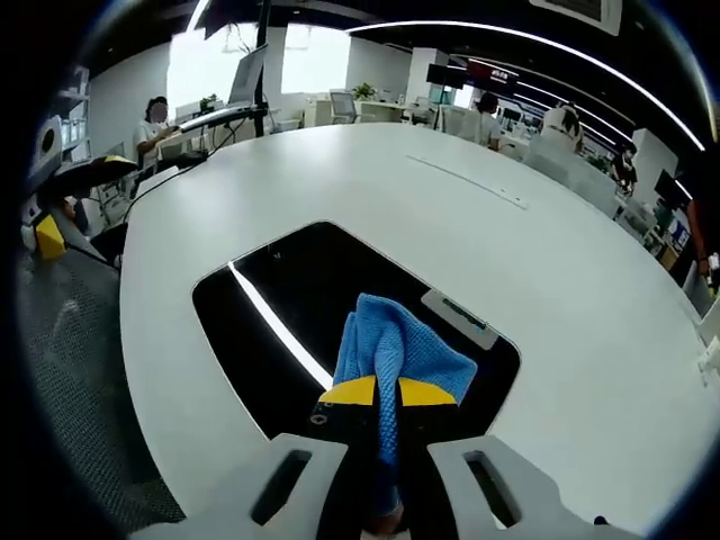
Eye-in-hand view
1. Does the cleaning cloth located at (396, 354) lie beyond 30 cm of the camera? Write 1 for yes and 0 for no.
0
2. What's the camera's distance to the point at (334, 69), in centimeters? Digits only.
384.3
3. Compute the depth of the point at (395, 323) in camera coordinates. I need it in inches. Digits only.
5.1
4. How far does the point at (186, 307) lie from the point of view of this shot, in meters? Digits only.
0.147
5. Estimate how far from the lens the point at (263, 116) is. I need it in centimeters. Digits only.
73.6
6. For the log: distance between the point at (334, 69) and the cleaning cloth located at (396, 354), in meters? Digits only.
6.003
